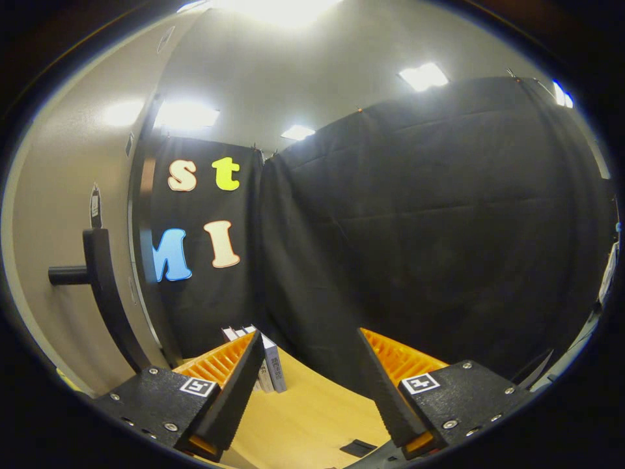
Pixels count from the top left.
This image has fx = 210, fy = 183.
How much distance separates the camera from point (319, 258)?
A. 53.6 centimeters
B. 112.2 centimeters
B

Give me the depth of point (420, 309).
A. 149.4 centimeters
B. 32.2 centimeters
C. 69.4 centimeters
C

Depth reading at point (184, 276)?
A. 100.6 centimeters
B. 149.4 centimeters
A

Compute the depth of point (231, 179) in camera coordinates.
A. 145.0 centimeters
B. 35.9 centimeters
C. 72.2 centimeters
A

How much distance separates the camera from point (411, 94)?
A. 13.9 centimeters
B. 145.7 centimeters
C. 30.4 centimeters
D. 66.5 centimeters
D

